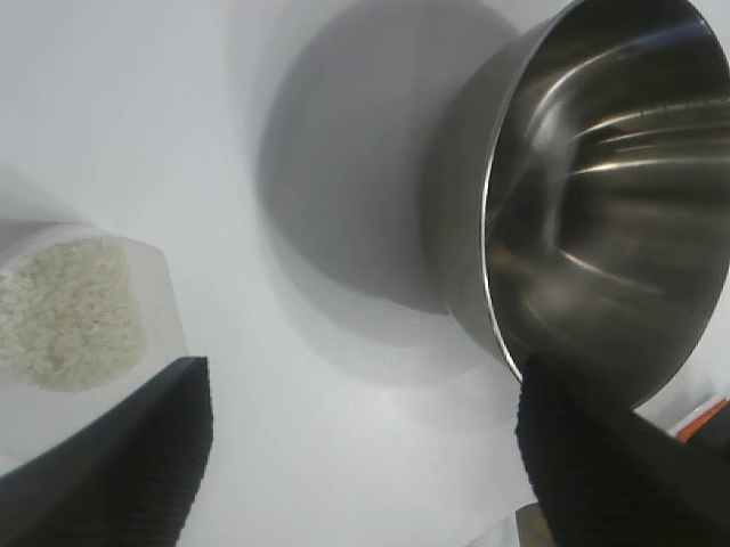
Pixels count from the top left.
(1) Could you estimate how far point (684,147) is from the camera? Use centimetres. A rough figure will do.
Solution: 32
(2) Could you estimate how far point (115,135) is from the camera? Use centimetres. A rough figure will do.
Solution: 24
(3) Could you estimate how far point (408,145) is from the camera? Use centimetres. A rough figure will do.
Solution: 32
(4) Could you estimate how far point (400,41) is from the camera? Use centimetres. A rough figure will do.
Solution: 30
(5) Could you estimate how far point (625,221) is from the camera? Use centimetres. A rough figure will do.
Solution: 35
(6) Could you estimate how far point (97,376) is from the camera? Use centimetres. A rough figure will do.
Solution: 25
